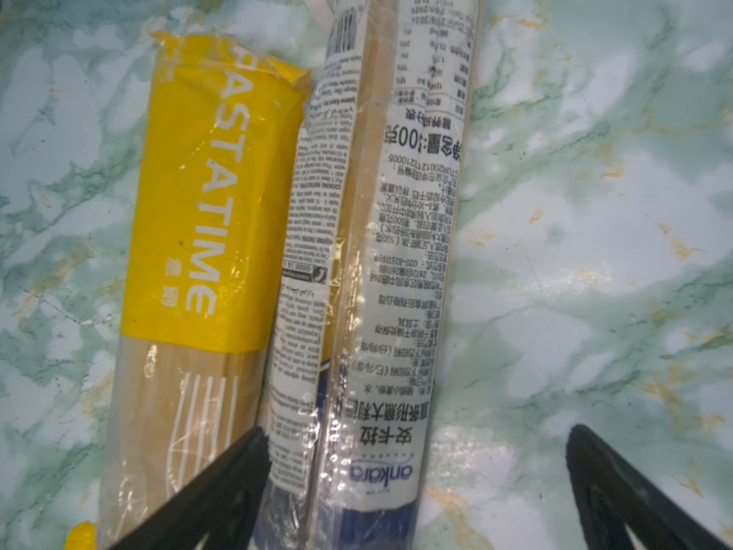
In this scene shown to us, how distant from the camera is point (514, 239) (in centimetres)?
13.9

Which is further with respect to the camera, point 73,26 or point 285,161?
point 73,26

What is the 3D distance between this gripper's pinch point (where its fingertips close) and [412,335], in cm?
4.1

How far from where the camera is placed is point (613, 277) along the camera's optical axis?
0.407 ft

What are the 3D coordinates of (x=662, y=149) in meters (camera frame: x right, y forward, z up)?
(0.132, 0.118, 0.052)

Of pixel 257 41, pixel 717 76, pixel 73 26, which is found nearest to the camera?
pixel 717 76

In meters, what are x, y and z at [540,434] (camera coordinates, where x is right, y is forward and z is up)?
(0.080, 0.134, -0.068)

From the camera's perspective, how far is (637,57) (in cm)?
12.2

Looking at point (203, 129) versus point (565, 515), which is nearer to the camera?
point (565, 515)

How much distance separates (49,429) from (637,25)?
1.304 ft

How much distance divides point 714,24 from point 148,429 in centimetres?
30.9

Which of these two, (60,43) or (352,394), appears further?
(60,43)

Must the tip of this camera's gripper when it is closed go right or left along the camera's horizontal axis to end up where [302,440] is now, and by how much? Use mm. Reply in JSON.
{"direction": "left", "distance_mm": 39}

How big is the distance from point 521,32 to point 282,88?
122 mm

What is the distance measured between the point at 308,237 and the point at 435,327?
0.066m

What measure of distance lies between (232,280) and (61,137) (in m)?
0.188

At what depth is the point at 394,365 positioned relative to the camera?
128 mm

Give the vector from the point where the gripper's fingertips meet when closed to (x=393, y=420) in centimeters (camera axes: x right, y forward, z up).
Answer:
(-0.2, 3.6, -0.9)

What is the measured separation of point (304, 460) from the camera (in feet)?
0.450

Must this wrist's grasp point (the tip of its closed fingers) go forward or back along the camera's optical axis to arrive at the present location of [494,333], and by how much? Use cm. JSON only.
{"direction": "forward", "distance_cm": 4.7}

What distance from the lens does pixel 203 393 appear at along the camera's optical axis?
159 millimetres

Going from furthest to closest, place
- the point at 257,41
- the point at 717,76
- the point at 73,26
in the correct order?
the point at 73,26
the point at 257,41
the point at 717,76

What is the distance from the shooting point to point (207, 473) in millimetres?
84

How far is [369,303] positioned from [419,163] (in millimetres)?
59

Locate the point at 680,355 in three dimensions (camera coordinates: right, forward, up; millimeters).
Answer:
(134, 115, -33)

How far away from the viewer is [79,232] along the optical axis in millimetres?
235

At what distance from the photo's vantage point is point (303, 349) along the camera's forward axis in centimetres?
13.7
